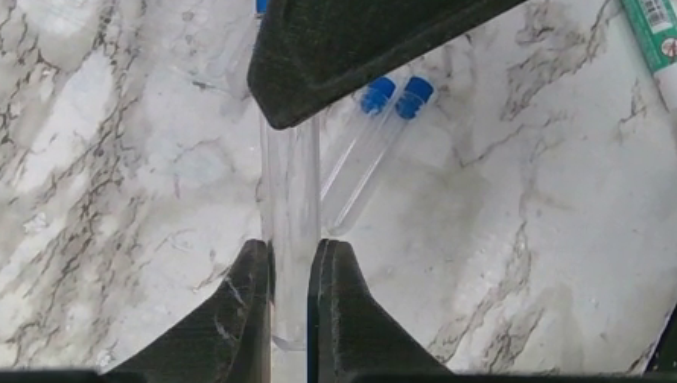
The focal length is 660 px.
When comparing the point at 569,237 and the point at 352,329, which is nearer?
the point at 352,329

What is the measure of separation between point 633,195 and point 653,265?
0.113 feet

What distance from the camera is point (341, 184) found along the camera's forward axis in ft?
1.02

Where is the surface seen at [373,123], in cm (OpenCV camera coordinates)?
(1.7, -3.3, 31.8)

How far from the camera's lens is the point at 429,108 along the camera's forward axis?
0.32 meters

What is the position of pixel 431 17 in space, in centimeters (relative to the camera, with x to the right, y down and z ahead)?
(1.6, -3.1, 11.6)

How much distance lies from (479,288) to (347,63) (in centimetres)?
20.8

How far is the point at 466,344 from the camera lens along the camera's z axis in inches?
11.98

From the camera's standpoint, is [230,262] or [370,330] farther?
[230,262]

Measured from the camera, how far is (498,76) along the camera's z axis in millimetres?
327

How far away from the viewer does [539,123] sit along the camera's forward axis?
1.065 ft

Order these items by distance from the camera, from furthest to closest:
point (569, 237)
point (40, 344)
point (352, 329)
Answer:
point (569, 237)
point (40, 344)
point (352, 329)

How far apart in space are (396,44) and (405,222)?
0.20 m

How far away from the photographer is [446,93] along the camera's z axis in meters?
0.32

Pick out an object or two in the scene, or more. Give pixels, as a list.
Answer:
- clear tube [289, 181]

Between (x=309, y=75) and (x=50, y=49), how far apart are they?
234 mm

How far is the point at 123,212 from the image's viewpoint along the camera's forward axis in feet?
0.99

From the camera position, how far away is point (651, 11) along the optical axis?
0.32 m
